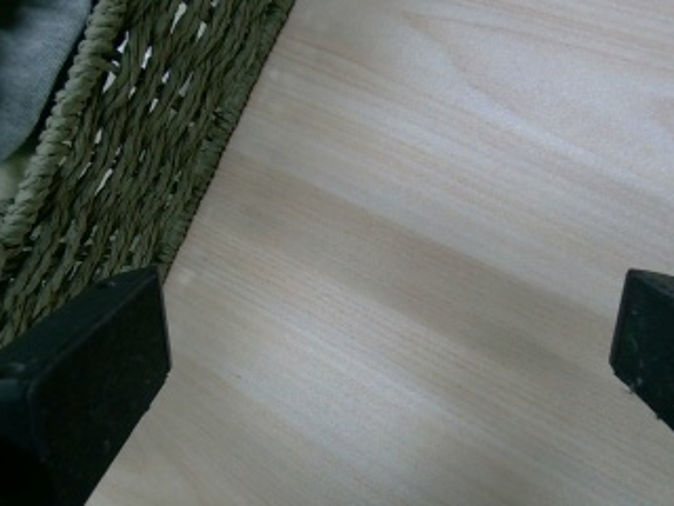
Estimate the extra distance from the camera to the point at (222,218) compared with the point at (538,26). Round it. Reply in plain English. By about 3 cm.
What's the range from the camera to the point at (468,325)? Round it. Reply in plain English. About 15 cm from the camera.
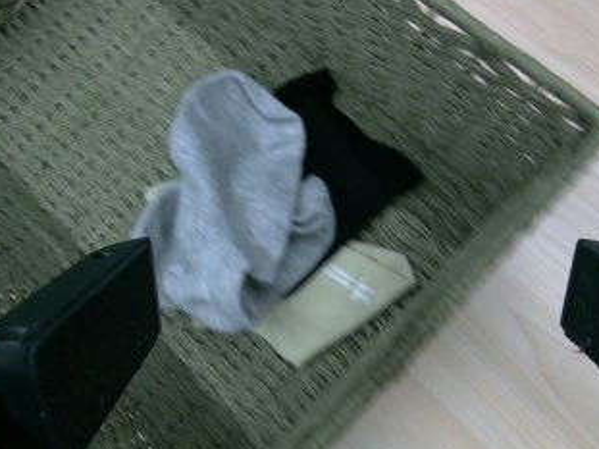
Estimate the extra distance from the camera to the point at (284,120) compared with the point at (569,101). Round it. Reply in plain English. By about 9 cm.
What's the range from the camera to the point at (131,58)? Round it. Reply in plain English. About 32 cm from the camera.
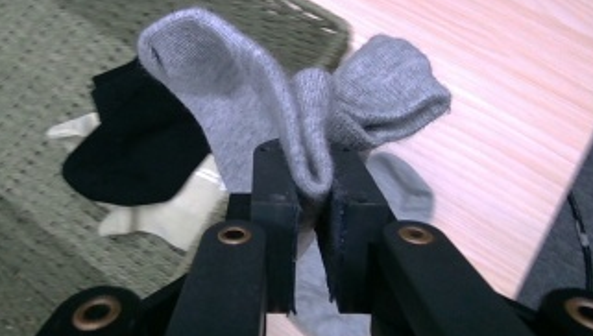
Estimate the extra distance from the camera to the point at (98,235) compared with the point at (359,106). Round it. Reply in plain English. By about 21 cm.
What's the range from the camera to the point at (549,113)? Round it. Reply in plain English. About 34 cm from the camera.
